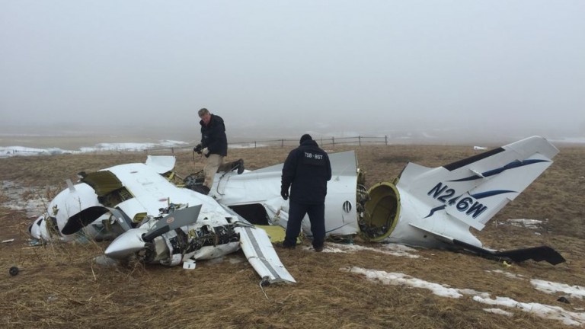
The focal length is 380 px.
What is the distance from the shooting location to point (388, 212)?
852 centimetres

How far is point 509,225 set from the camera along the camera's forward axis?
1145cm

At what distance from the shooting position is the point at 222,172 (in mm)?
8719

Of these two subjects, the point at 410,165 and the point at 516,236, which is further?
the point at 516,236

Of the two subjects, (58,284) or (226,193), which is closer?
(58,284)

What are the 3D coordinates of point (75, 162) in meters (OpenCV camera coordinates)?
(-11.81, -0.10, 20.53)

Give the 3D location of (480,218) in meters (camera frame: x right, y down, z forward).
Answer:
(3.78, 1.08, 7.58)

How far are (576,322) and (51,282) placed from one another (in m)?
5.75

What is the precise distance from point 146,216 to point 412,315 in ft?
13.1

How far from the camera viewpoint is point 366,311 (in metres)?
3.75

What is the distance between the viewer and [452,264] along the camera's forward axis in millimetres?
6375

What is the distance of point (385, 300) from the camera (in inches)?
162

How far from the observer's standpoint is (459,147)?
2712 centimetres

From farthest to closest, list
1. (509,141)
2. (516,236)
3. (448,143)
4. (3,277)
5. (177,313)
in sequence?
(509,141) > (448,143) > (516,236) > (3,277) > (177,313)

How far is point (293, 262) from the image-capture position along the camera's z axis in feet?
18.4

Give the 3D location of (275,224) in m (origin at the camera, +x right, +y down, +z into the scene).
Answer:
(-0.35, 1.23, 7.73)

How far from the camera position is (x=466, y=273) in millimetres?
5879

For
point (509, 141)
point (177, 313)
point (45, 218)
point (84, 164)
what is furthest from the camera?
point (509, 141)

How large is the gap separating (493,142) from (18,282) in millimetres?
66826

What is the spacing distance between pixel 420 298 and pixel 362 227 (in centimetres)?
373

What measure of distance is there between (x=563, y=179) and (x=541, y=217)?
452cm

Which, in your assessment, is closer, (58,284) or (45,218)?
(58,284)

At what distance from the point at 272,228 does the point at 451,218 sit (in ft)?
11.9
